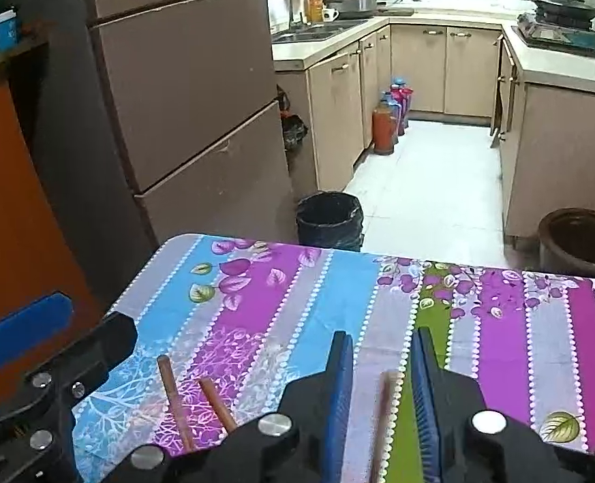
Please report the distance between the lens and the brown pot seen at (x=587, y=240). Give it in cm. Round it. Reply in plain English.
I'd say 130 cm.
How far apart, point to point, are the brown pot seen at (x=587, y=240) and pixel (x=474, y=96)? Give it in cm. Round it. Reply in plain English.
Best guess: 171 cm.
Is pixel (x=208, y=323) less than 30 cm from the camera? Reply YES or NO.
NO
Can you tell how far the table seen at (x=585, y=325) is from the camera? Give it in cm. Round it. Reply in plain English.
Roughly 43 cm.
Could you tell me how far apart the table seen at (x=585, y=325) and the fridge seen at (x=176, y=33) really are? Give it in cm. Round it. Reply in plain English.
That's roughly 90 cm.
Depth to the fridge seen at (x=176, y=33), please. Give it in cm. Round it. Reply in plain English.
Somewhere near 78 cm.
